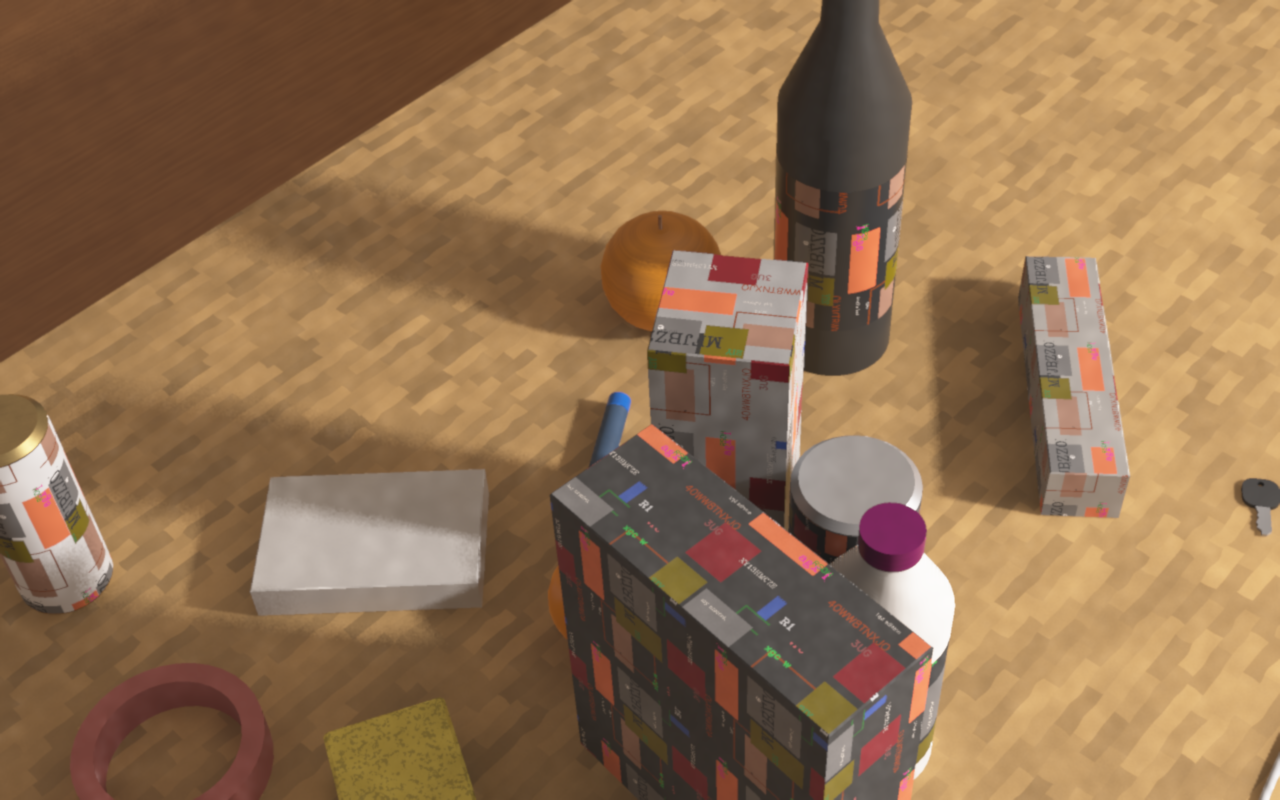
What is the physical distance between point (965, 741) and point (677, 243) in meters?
0.355

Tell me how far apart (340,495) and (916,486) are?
0.342 metres

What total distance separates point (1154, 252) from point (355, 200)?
21.86 inches

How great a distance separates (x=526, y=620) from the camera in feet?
3.052

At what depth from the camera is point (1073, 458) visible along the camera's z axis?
0.945 metres

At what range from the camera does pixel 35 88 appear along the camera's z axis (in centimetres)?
249.4

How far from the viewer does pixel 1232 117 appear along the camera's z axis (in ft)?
3.974

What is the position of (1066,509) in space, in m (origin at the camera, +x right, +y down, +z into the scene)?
(0.246, 0.063, 0.960)

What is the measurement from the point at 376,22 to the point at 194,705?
1846mm

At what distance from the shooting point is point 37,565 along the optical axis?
908mm

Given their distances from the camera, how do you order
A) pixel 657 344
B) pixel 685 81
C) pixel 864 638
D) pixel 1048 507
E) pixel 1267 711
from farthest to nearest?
pixel 685 81, pixel 1048 507, pixel 1267 711, pixel 657 344, pixel 864 638

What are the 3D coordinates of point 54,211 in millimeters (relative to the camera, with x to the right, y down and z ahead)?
(-809, -260, 2295)

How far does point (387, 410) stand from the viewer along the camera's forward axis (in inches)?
41.14

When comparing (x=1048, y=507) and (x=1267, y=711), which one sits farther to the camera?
(x=1048, y=507)

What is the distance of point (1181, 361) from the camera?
1.046 m

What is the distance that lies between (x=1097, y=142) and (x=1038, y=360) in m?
0.272

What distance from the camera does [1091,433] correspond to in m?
0.957

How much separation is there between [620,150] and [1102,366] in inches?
15.73

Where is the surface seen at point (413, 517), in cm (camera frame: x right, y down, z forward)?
(-13.0, 6.7, 95.3)

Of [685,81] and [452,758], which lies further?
[685,81]

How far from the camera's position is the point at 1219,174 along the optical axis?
1168 millimetres

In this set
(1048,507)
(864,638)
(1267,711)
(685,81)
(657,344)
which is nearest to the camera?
(864,638)
